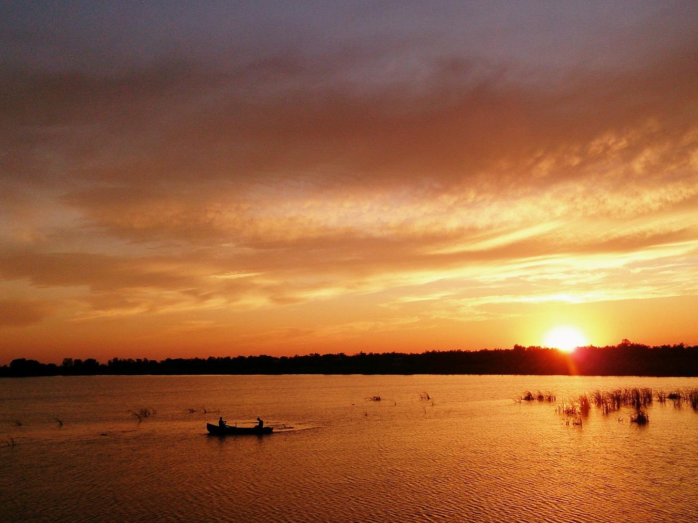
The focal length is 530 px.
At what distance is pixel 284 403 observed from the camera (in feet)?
237

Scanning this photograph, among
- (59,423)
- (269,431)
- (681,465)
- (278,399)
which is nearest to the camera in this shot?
(681,465)

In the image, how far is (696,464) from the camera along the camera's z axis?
26.8 metres

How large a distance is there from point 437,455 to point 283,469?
929 centimetres

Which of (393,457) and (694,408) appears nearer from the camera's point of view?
(393,457)

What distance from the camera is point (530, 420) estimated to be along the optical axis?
152ft

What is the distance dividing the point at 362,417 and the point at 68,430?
89.2ft

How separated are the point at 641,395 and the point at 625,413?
11.0 metres

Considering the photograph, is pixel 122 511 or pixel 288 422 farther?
pixel 288 422

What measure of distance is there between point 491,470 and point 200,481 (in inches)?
586

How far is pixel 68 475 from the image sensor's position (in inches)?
1162

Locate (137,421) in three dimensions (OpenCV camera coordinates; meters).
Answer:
(-21.28, 16.19, 53.88)

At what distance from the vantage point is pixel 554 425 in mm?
42774

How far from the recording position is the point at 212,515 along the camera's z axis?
21131 mm

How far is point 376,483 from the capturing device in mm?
25323

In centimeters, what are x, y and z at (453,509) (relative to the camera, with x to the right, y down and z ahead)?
(407, 967, 2069)

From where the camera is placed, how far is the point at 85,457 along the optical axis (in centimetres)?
3476

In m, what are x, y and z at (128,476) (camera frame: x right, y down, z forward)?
(-11.86, 11.57, 28.78)

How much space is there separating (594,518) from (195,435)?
33114 millimetres

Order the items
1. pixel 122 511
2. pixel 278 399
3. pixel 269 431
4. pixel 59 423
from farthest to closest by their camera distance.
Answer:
pixel 278 399
pixel 59 423
pixel 269 431
pixel 122 511

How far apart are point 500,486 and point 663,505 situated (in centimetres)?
644

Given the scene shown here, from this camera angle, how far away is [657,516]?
1927 cm

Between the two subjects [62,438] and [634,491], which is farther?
[62,438]
